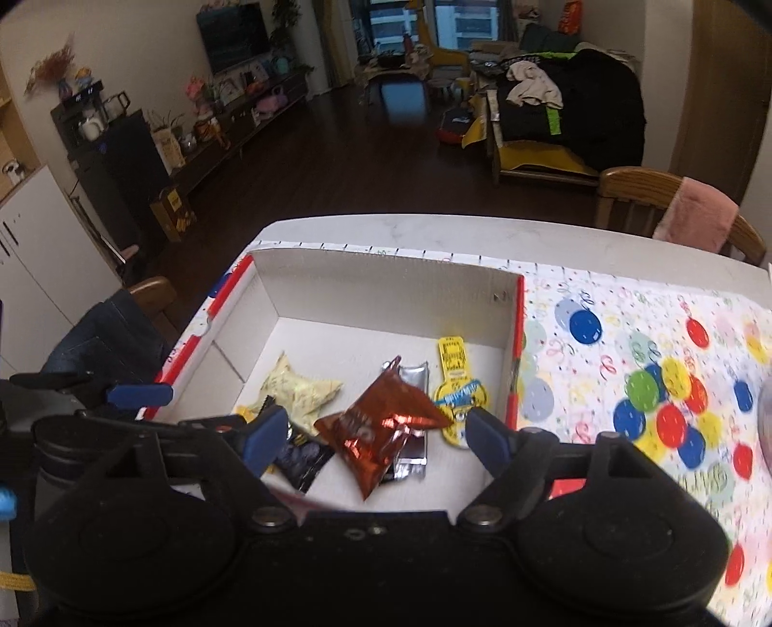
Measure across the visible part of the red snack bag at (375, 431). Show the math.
True span ≈ 8.1 cm
Edge pixels: (343, 458), (424, 393)
Apparent span = sqrt((424 - 343)^2 + (458 - 393)^2) = 104 px
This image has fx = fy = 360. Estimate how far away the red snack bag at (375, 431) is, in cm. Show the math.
Depth = focal length * true span / apparent span = 360 * 8.1 / 104 = 28.0 cm
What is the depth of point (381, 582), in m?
0.042
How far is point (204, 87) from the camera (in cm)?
234.2
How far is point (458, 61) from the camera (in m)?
3.322
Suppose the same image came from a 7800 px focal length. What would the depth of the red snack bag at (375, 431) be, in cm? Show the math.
Depth = focal length * true span / apparent span = 7800 * 8.1 / 104 = 607.5 cm
